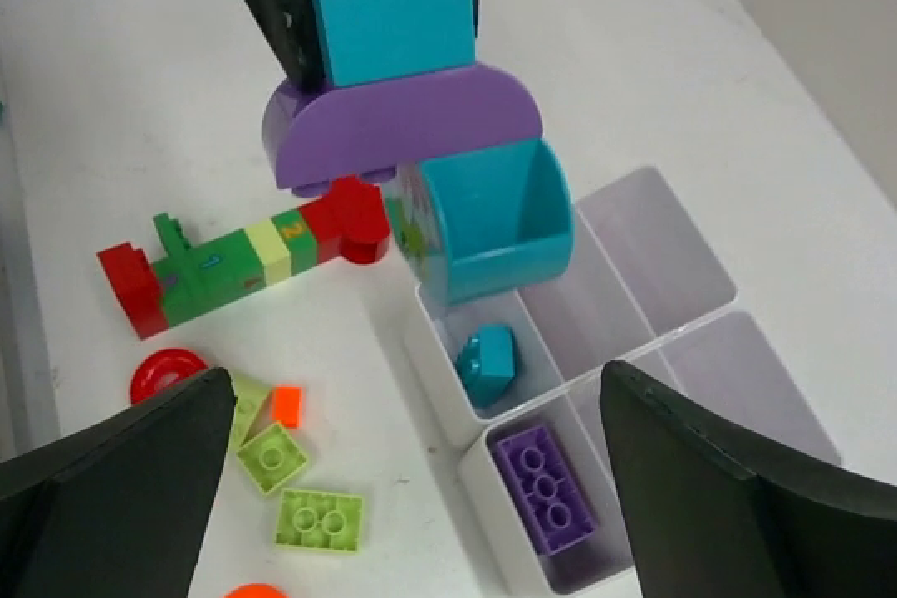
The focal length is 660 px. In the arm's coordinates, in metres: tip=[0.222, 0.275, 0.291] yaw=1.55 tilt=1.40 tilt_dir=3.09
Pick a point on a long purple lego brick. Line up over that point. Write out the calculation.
Long purple lego brick: at (532, 465)
Going straight down, the gripper lands at: (334, 552)
Error right in the image ≈ 0.103 m
Error up in the image ≈ 0.043 m
Image right, in the arm's axes = (cos(yaw), sin(yaw)) = (cos(1.55), sin(1.55)) = (0.021, 1.000)
Image up, in the arm's axes = (-sin(yaw), cos(yaw)) = (-1.000, 0.021)
Move = error right × image right + error up × image up = 0.103 × (0.021, 1.000) + 0.043 × (-1.000, 0.021) = (-0.041, 0.104) m
New position = tip + move = (0.222, 0.275) + (-0.041, 0.104) = (0.181, 0.379) m
Distance to move = √((-0.041)² + 0.104²) = 0.112 m
Lined up before the move (within 0.02 m)? 0.112 ≥ 0.02, so no
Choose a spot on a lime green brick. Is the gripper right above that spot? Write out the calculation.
Lime green brick: at (319, 522)
Going straight down, the gripper lands at: (334, 552)
Error right in the image ≈ -0.009 m
Error up in the image ≈ 0.017 m
Image right, in the arm's axes = (cos(yaw), sin(yaw)) = (cos(1.55), sin(1.55)) = (0.021, 1.000)
Image up, in the arm's axes = (-sin(yaw), cos(yaw)) = (-1.000, 0.021)
Move = error right × image right + error up × image up = -0.009 × (0.021, 1.000) + 0.017 × (-1.000, 0.021) = (-0.017, -0.009) m
New position = tip + move = (0.222, 0.275) + (-0.017, -0.009) = (0.205, 0.266) m
Distance to move = √((-0.017)² + (-0.009)²) = 0.019 m
Lined up (within 0.02 m)? 0.019 < 0.02, so yes
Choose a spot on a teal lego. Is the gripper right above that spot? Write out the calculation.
Teal lego: at (396, 20)
Going straight down, the gripper lands at: (334, 552)
Error right in the image ≈ -0.014 m (measured parallel to the ground, though from here the point appears right of the landing spot)
Error up in the image ≈ 0.059 m
Image right, in the arm's axes = (cos(yaw), sin(yaw)) = (cos(1.55), sin(1.55)) = (0.021, 1.000)
Image up, in the arm's axes = (-sin(yaw), cos(yaw)) = (-1.000, 0.021)
Move = error right × image right + error up × image up = -0.014 × (0.021, 1.000) + 0.059 × (-1.000, 0.021) = (-0.059, -0.013) m
New position = tip + move = (0.222, 0.275) + (-0.059, -0.013) = (0.163, 0.262) m
Distance to move = √((-0.059)² + (-0.013)²) = 0.060 m
Lined up (within 0.02 m)? 0.060 ≥ 0.02, so no
